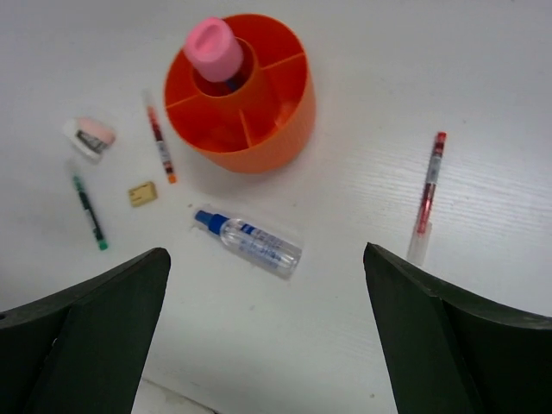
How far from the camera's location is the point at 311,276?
36.7 cm

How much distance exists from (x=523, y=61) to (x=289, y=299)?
0.358 meters

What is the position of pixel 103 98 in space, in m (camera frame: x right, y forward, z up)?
(-0.247, 0.478, 0.156)

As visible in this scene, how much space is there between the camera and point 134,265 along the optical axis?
117 millimetres

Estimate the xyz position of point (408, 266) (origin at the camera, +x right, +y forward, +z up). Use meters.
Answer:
(0.044, 0.113, -0.019)

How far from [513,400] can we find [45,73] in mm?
647

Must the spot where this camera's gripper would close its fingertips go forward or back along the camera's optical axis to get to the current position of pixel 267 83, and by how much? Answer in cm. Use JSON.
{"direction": "forward", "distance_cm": 17.8}

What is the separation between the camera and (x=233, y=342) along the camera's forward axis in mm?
372

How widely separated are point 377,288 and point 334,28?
386 mm

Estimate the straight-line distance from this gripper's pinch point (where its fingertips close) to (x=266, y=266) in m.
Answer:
0.235

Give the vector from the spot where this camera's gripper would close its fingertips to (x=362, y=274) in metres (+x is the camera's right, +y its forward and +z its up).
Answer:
(0.094, 0.206, -0.049)

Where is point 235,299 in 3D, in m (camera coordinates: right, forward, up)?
(-0.047, 0.380, -0.101)

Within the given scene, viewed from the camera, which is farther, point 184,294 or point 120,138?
point 120,138

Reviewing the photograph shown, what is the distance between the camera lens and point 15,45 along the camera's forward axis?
0.538 metres

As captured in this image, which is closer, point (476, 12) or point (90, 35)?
point (476, 12)

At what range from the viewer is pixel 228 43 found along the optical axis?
0.269 m

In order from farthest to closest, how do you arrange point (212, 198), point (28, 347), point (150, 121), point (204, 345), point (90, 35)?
point (90, 35)
point (150, 121)
point (212, 198)
point (204, 345)
point (28, 347)

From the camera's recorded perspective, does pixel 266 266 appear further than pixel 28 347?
Yes

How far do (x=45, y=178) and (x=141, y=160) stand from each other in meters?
0.154

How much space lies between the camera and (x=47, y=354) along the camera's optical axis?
0.072 m

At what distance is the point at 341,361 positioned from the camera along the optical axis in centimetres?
34.3

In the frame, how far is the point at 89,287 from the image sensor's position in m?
0.097

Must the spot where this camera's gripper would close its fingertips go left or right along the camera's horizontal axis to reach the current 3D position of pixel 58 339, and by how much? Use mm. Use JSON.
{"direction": "left", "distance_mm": 44}

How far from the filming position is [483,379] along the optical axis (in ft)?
0.209

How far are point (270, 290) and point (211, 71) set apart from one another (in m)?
0.228

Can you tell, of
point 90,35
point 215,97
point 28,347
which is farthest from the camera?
point 90,35

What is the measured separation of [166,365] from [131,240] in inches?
6.10
